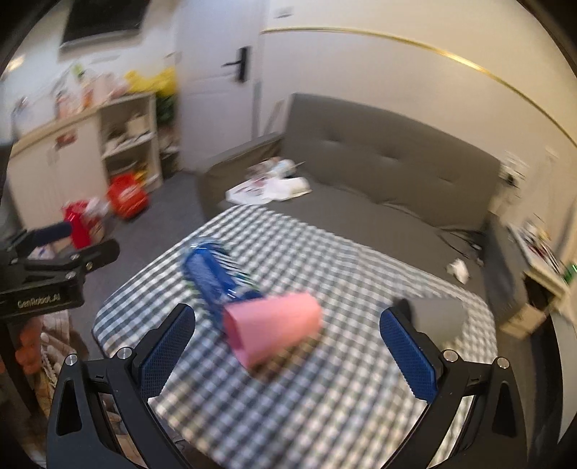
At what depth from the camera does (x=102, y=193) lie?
42.01 inches

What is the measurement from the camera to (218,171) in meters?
0.868

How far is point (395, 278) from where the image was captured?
33.6 cm

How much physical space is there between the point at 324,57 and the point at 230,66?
0.668 m

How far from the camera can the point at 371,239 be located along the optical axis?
771mm

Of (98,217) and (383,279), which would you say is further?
(98,217)

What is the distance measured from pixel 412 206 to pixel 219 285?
100.3 cm

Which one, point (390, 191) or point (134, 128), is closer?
point (390, 191)

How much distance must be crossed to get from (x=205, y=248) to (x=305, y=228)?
21.9 centimetres

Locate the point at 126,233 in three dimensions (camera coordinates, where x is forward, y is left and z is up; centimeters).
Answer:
(111.4, 100.5, 5.6)

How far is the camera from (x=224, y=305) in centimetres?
20.9

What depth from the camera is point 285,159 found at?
1159mm

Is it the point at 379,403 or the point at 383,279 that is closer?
the point at 379,403

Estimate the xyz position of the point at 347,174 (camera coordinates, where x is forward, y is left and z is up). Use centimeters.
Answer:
(103.6, -29.1, 33.3)

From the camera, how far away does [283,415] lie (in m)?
0.172

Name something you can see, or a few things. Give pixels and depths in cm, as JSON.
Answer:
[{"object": "blue pack", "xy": [213, 274], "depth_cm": 22.6}, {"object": "tabletop", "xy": [325, 415], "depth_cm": 17.3}, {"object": "grey cup", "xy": [438, 314], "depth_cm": 20.5}, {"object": "pink cup", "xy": [272, 328], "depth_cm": 19.7}]

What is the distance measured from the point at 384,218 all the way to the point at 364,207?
10.7 centimetres

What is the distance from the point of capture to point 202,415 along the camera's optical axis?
0.158 m
